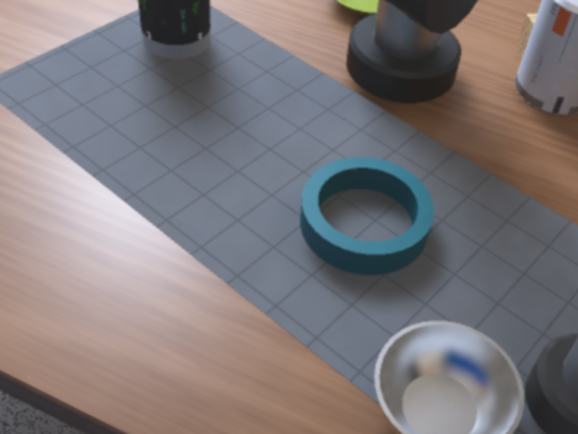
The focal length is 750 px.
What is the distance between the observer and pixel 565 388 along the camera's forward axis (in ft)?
1.474

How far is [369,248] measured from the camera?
53.1 centimetres

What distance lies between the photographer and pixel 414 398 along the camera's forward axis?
475mm

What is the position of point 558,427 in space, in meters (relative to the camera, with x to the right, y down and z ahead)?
(0.164, 0.128, 0.450)

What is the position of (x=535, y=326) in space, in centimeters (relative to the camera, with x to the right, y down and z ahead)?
(17.4, 7.8, 52.1)

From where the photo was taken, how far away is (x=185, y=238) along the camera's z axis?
1.838 ft

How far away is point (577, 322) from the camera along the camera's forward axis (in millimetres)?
525

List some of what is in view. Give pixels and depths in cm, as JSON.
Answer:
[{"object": "bowl", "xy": [449, 391], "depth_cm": 47.9}, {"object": "can", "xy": [572, 41], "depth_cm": 62.1}]

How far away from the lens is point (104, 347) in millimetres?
495

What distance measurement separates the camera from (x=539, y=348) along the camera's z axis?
20.04 inches

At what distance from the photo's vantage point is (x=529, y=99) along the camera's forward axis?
2.240 feet
